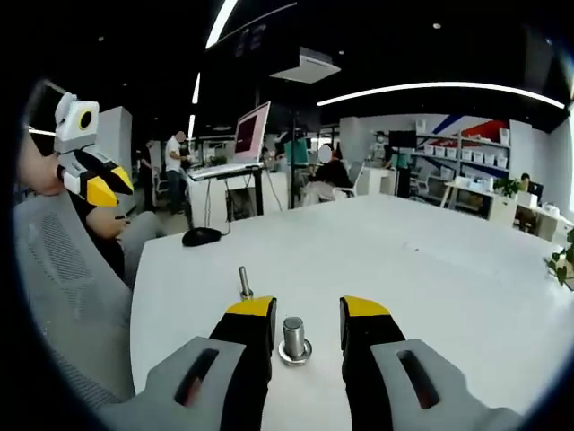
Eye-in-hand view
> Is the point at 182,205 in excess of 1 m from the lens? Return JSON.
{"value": true}
